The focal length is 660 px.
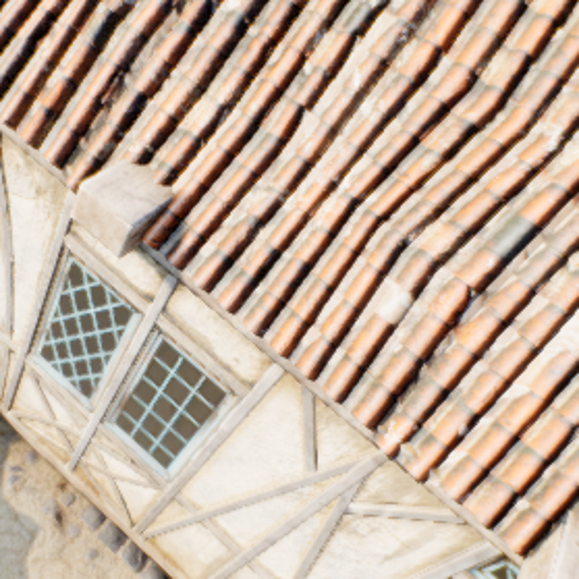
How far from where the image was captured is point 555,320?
3.63 meters

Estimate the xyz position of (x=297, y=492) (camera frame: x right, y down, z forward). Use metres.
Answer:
(0.02, 1.29, 4.23)

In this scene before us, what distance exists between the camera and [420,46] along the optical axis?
3776mm

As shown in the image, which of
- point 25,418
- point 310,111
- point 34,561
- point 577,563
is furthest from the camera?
point 25,418

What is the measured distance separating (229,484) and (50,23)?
315 centimetres

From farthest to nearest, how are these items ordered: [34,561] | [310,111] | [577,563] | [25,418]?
[25,418] > [34,561] > [310,111] > [577,563]

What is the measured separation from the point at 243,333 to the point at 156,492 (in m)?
2.05

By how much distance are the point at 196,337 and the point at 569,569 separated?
2.20 meters

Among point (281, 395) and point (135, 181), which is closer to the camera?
point (135, 181)

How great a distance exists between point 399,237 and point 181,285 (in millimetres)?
1218

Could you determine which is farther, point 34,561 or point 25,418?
point 25,418

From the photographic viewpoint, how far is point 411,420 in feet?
11.7

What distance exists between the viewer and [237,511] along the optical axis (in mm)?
4635

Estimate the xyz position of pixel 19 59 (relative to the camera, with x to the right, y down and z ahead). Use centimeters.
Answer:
(-158, -134, 371)

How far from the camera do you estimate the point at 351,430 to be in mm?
3749

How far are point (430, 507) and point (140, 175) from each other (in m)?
2.42

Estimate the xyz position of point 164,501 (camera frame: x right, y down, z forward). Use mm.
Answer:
(-976, 1634, 4961)

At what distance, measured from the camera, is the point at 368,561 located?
13.9 feet

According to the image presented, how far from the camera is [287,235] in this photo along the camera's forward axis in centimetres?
363

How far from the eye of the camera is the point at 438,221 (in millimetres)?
3697

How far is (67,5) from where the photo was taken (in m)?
3.78

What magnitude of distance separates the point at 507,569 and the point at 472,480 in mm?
617
